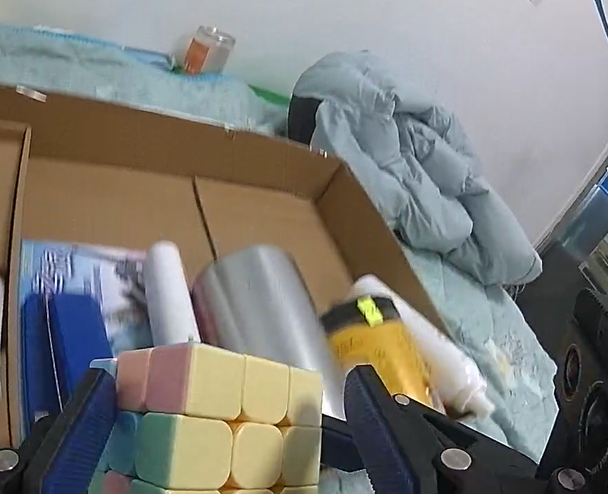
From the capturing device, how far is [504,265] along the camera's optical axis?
2.393 ft

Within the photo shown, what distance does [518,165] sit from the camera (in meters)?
1.819

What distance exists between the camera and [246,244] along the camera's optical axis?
1.566 ft

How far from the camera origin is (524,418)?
531mm

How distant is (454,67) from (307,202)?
0.958 metres

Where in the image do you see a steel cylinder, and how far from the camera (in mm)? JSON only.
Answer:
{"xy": [260, 308], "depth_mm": 302}

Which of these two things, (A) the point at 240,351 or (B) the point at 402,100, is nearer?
(A) the point at 240,351

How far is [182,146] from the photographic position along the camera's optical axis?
48.1 centimetres

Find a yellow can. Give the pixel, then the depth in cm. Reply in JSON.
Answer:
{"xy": [378, 349], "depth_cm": 33.2}

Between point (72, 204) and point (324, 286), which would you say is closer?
point (72, 204)

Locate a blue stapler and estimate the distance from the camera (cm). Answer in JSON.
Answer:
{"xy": [72, 335], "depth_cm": 21.0}

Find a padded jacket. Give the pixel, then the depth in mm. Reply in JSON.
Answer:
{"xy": [413, 169], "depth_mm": 692}

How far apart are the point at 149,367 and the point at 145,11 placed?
2.945 feet

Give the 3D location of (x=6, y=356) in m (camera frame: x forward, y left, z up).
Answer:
(0.191, 0.165, -0.062)

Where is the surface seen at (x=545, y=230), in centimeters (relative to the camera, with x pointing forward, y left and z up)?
(250.8, -161.9, 12.0)

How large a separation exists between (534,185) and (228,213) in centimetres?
204.4

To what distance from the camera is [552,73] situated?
4.837ft

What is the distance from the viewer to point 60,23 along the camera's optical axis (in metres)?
0.694

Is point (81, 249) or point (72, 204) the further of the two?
point (72, 204)

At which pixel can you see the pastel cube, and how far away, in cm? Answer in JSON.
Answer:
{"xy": [225, 447], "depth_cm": 10.2}

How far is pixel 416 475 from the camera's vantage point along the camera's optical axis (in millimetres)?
73

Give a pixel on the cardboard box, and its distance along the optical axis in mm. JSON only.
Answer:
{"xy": [162, 127], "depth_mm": 453}

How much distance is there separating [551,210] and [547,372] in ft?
6.623
